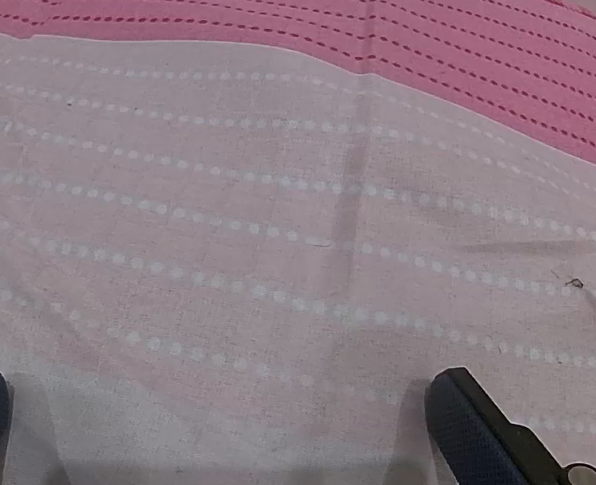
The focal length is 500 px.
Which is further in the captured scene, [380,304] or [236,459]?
[380,304]

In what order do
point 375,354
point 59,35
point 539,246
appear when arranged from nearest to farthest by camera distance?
point 375,354 < point 539,246 < point 59,35

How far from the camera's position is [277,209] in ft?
0.471

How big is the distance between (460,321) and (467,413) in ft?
0.134

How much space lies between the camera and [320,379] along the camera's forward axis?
0.116 m

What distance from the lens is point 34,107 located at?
0.157 metres

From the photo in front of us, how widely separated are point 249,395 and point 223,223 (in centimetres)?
5.0

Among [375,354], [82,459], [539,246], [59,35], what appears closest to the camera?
[82,459]

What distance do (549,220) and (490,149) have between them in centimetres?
3.5

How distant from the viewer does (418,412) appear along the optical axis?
114mm

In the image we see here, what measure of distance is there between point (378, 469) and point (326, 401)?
2.1cm

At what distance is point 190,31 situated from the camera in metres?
0.192

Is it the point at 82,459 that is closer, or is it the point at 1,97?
the point at 82,459

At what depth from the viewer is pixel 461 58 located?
207 millimetres

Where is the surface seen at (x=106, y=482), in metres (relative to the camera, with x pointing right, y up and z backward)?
(-0.041, -0.054, -0.095)

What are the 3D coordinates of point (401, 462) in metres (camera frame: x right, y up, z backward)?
(0.026, -0.051, -0.107)

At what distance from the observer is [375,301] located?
0.130 m

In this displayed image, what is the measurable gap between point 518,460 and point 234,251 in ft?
0.293

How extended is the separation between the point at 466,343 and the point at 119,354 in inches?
3.53

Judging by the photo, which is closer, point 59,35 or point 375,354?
point 375,354

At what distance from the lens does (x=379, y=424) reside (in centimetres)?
11.1

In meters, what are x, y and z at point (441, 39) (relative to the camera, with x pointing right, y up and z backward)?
(0.070, 0.093, -0.213)

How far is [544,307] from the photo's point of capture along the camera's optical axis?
13.6 centimetres
